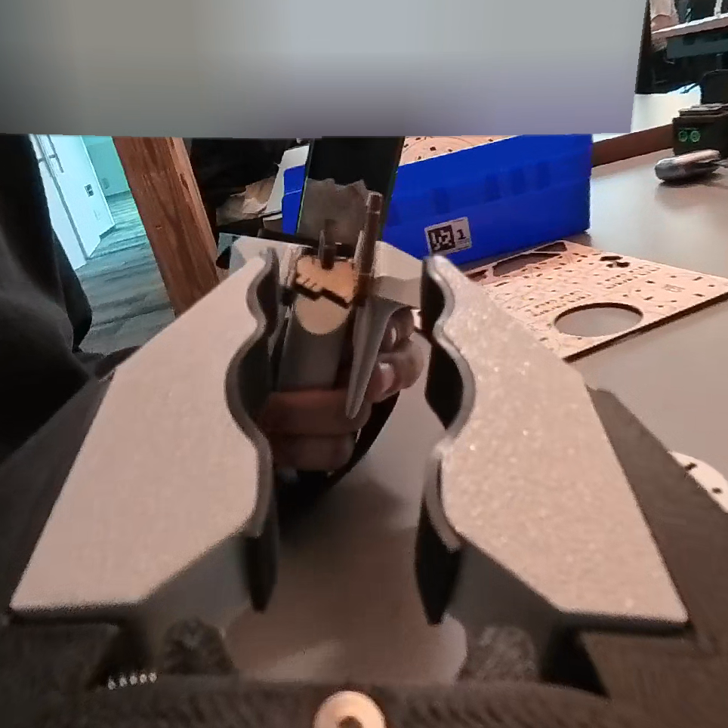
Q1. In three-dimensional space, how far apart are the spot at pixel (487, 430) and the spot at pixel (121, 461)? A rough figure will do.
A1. Approximately 2 inches

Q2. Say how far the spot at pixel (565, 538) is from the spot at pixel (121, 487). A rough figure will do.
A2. Approximately 2 inches

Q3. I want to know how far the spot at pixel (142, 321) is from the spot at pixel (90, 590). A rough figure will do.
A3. Approximately 130 inches

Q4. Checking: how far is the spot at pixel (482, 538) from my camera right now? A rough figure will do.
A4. Approximately 3 inches

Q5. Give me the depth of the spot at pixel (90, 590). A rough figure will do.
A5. Approximately 3 inches

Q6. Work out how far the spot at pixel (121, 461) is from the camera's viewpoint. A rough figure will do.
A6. Approximately 3 inches

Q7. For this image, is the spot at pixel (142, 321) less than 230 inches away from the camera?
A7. Yes

